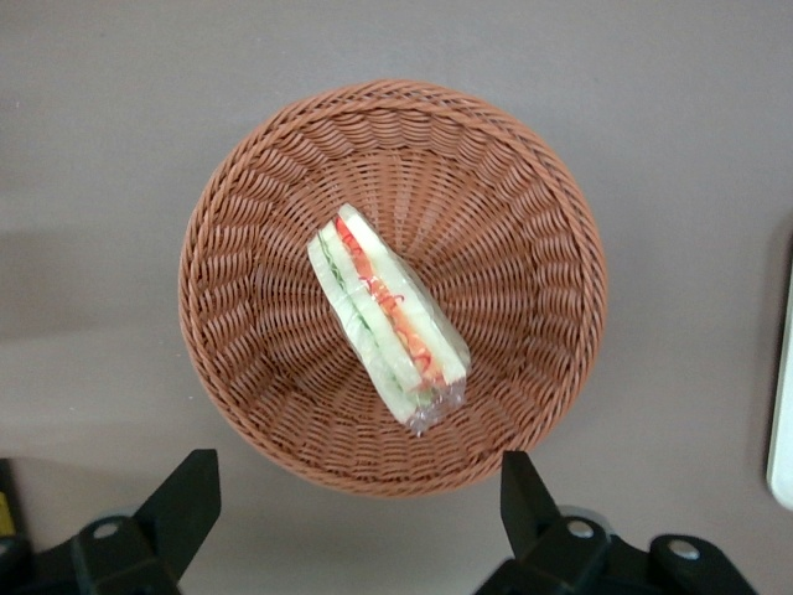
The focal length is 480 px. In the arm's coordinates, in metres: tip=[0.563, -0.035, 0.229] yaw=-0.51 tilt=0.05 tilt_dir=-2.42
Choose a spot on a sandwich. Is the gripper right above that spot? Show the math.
Sandwich: at (385, 311)
Going straight down, the gripper lands at: (380, 353)
Gap right in the picture ≈ 0.003 m
Gap up in the picture ≈ 0.021 m
Picture right, in the arm's axes = (cos(yaw), sin(yaw)) = (cos(-0.51), sin(-0.51)) = (0.873, -0.488)
Picture up, in the arm's axes = (-sin(yaw), cos(yaw)) = (0.488, 0.873)
Move = gap right · picture right + gap up · picture up = 0.003 · (0.873, -0.488) + 0.021 · (0.488, 0.873) = (0.013, 0.017) m
Target = tip + move = (0.563, -0.035) + (0.013, 0.017) = (0.576, -0.018) m
Length of the move = √(0.013² + 0.017²) = 0.021 m
Lined up (within 0.02 m)? 0.021 ≥ 0.02, so no
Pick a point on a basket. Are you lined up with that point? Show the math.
Basket: at (260, 371)
Going straight down, the gripper lands at: (380, 353)
Gap right in the picture ≈ -0.099 m
Gap up in the picture ≈ -0.044 m
Picture right, in the arm's axes = (cos(yaw), sin(yaw)) = (cos(-0.51), sin(-0.51)) = (0.873, -0.488)
Picture up, in the arm's axes = (-sin(yaw), cos(yaw)) = (0.488, 0.873)
Move = gap right · picture right + gap up · picture up = -0.099 · (0.873, -0.488) + (-0.044) · (0.488, 0.873) = (-0.108, 0.010) m
Target = tip + move = (0.563, -0.035) + (-0.108, 0.010) = (0.455, -0.025) m
Length of the move = √((-0.108)² + 0.010²) = 0.108 m
Lined up (within 0.02 m)? 0.108 ≥ 0.02, so no
